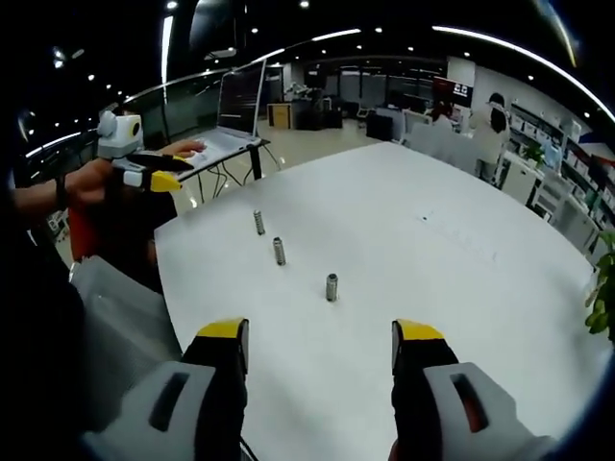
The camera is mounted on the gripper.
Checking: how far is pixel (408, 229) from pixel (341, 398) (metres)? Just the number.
0.379
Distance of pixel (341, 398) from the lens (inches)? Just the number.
7.5
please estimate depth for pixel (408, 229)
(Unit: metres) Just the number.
0.441
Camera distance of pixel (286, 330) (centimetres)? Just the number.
26.9
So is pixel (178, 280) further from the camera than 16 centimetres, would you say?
yes
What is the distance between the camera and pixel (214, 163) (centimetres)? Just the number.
45.5
